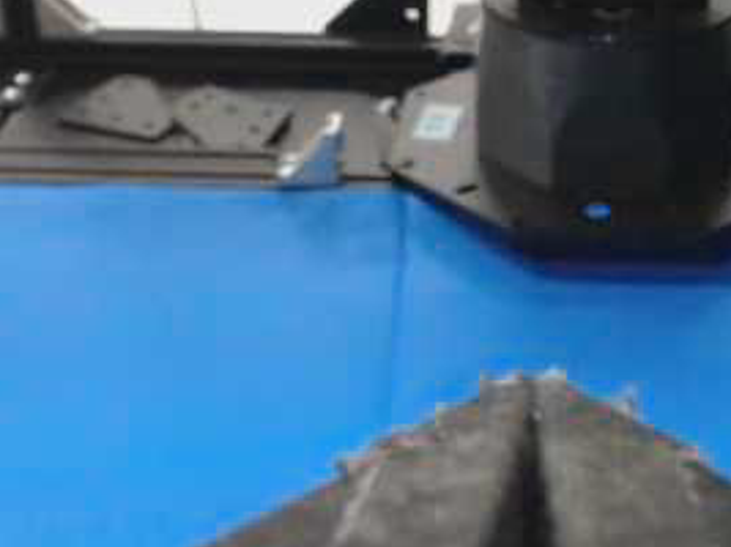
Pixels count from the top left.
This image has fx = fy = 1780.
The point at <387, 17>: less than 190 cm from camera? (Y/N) Y.
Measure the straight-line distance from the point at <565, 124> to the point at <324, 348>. 13.9 cm.
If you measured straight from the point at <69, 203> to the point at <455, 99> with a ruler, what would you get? 18.4 cm.
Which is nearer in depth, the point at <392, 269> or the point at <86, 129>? The point at <392, 269>.
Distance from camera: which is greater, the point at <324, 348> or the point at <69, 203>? The point at <69, 203>.
